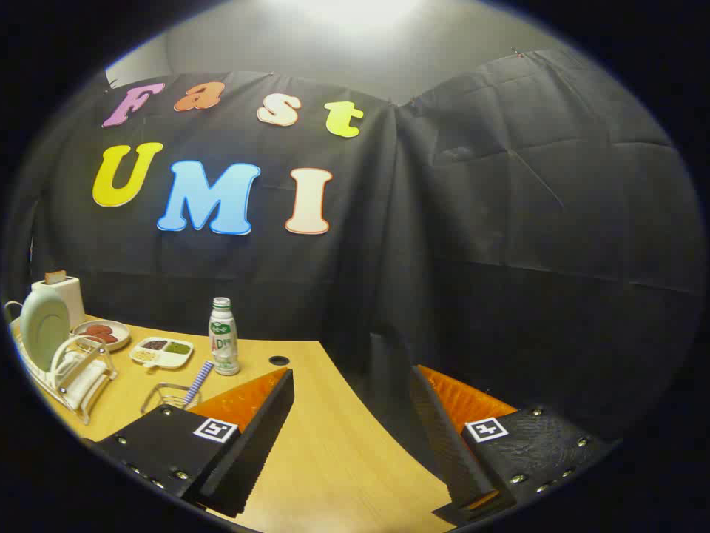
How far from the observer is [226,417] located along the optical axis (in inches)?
2.76

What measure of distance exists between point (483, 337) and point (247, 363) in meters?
0.62

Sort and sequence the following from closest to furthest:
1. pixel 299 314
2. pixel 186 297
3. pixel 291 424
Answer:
pixel 291 424
pixel 186 297
pixel 299 314

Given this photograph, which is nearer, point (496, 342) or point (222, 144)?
point (496, 342)

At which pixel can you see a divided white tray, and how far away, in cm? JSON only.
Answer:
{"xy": [162, 352], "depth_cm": 41.2}

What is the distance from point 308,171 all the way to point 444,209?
0.56 meters

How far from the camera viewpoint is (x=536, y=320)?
47.7cm

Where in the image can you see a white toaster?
(63,292)

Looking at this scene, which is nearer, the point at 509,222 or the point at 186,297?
the point at 509,222

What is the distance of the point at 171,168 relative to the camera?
0.65 meters

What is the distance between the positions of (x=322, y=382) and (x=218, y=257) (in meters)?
0.59

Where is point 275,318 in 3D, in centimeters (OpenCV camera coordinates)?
(-29.1, 21.6, 83.2)

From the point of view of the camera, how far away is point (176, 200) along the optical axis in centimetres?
67.3

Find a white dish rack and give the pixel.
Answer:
[76,372]

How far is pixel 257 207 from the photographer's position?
0.82m

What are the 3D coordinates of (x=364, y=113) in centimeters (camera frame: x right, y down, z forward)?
(4.9, -91.6, 102.5)

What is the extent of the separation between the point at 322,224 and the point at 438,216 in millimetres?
437

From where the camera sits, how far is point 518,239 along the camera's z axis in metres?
0.56

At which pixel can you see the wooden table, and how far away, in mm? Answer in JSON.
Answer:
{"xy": [329, 451], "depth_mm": 238}

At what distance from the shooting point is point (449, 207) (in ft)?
2.50

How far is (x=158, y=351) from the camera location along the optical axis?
0.41m

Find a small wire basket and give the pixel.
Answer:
(168, 396)

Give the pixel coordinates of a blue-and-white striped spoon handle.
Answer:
(199, 381)
